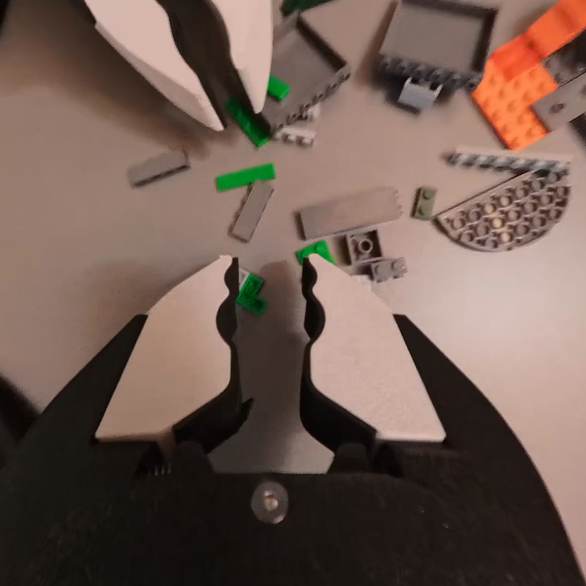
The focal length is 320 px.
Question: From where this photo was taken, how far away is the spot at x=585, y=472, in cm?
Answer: 16.4

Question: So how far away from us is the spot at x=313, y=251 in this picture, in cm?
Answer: 16.5

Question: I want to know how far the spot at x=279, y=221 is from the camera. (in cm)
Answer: 17.0

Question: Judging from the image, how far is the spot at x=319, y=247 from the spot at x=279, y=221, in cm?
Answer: 2.7

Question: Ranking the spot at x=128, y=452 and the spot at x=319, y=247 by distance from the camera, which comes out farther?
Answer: spot at x=319, y=247

